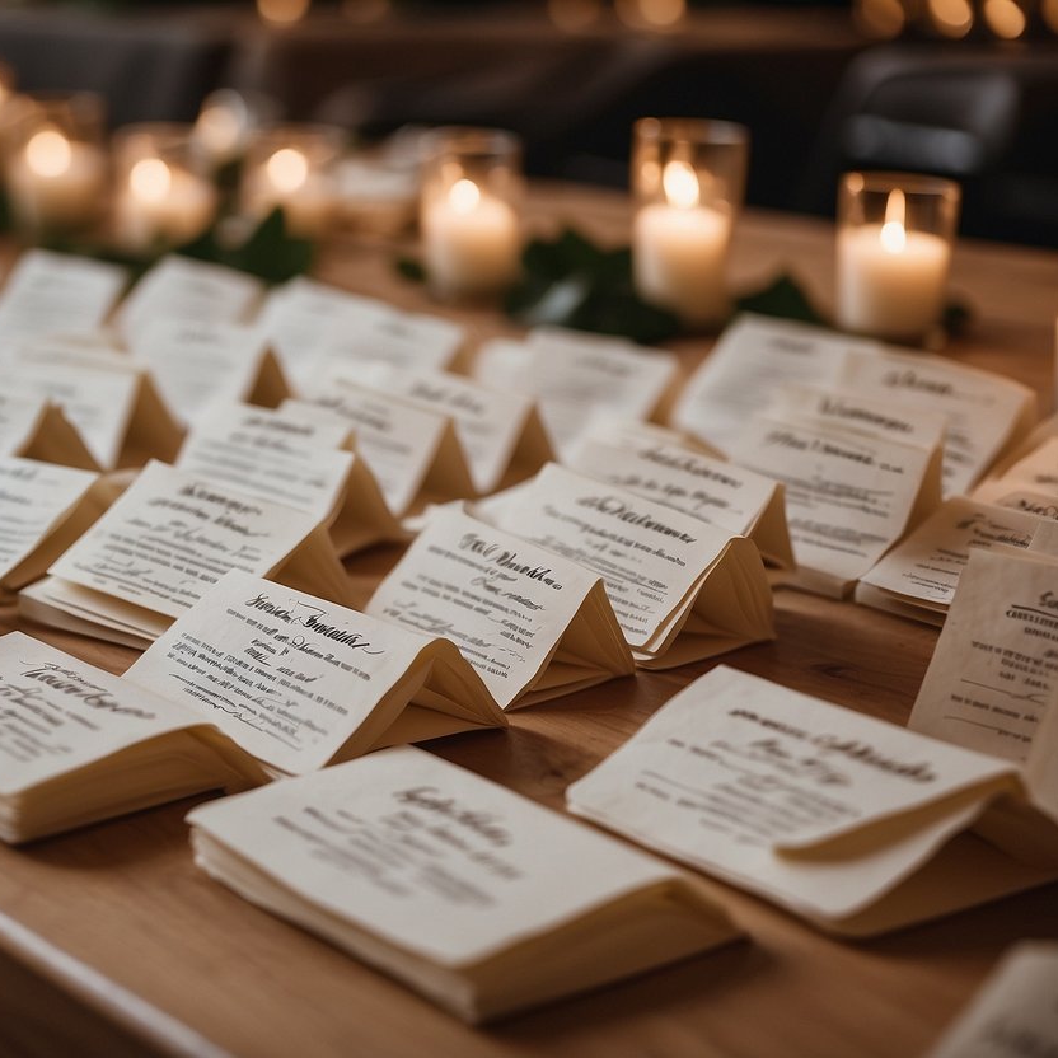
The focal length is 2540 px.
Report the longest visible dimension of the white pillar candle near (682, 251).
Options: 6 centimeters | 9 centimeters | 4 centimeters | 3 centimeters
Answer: 6 centimeters
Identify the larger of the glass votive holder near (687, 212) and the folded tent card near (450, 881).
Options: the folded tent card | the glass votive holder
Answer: the folded tent card
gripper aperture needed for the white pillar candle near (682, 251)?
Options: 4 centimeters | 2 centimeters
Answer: 4 centimeters
